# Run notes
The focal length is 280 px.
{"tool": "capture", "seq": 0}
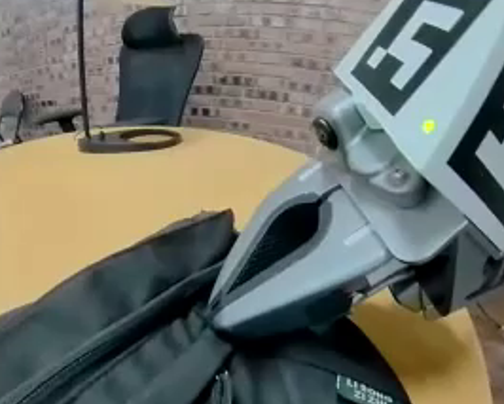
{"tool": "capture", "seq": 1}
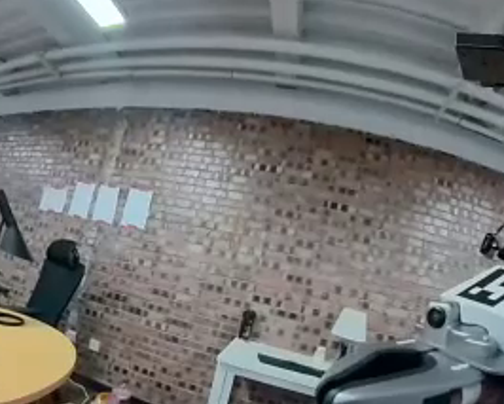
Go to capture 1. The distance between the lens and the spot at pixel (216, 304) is 1827 millimeters.
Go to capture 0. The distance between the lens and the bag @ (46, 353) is 86 millimeters.
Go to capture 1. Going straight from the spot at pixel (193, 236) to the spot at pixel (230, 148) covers 697 millimeters.
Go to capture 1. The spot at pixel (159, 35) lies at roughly 2143 millimeters from the camera.
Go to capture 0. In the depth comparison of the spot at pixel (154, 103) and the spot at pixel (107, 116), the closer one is the spot at pixel (154, 103).
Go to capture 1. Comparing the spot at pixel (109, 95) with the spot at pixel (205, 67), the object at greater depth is the spot at pixel (109, 95).
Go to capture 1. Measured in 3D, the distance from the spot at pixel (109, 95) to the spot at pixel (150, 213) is 1255 millimeters.
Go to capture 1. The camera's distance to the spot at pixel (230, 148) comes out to 2162 millimeters.
